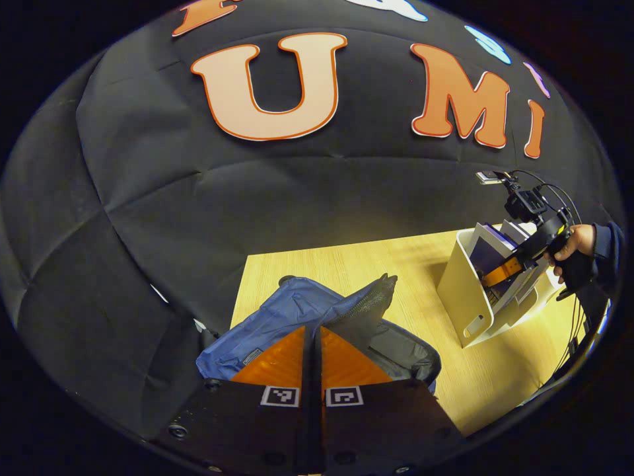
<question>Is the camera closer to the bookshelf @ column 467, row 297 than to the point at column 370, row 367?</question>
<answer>Nope.</answer>
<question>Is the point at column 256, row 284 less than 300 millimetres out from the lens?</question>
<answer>Nope.</answer>
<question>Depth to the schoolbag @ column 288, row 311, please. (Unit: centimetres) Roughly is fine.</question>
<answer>37 centimetres.</answer>
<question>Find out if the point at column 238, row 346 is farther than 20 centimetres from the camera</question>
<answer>Yep.</answer>
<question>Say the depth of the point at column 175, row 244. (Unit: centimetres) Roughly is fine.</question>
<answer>51 centimetres.</answer>
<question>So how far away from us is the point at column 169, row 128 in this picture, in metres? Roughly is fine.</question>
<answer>0.34 metres.</answer>
